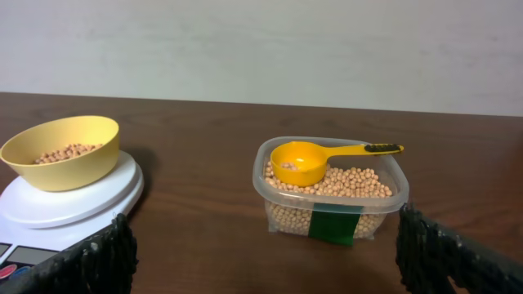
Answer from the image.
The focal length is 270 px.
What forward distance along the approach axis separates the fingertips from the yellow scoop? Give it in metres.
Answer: 0.219
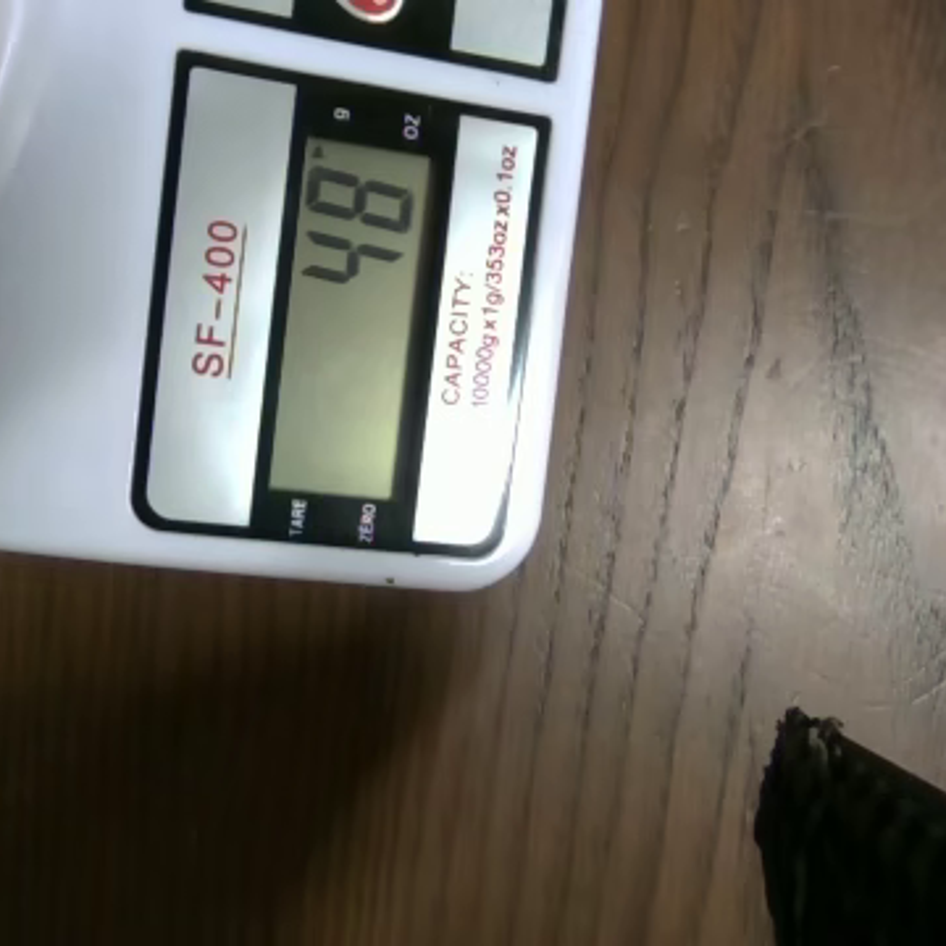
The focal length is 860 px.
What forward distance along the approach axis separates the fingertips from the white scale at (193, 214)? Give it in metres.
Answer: 0.055
